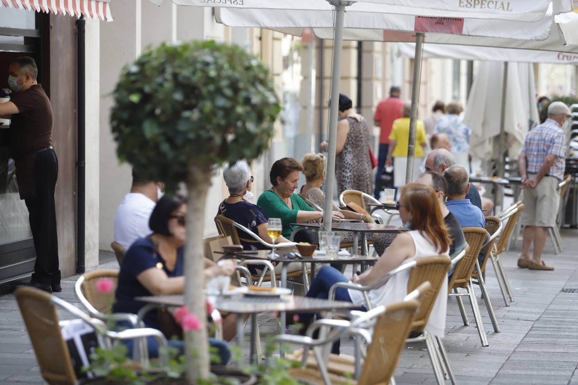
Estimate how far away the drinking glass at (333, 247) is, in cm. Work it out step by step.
Opposite edges: (333, 232), (329, 258)
Real span ≈ 16.0 cm
Span in the image = √((333 - 329)² + (258 - 232)²) = 26 px
Focal length ≈ 1810 px
Distance = focal length · real span / span in the image = 1810 · 16.0 / 26 = 1113.8 cm
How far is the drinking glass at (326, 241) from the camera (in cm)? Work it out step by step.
Opposite edges: (326, 230), (326, 252)
Real span ≈ 13.2 cm
Span in the image = 252 - 230 = 22 px
Distance = focal length · real span / span in the image = 1810 · 13.2 / 22 = 1086.0 cm
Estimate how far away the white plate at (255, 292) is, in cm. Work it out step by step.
Opposite edges: (230, 289), (291, 292)
Real span ≈ 27.6 cm
Span in the image = √((291 - 230)² + (292 - 289)²) = 61 px
Distance = focal length · real span / span in the image = 1810 · 27.6 / 61 = 819.0 cm
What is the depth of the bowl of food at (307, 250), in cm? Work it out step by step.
Opposite edges: (295, 245), (316, 245)
Real span ≈ 12.9 cm
Span in the image = 316 - 295 = 21 px
Distance = focal length · real span / span in the image = 1810 · 12.9 / 21 = 1111.9 cm
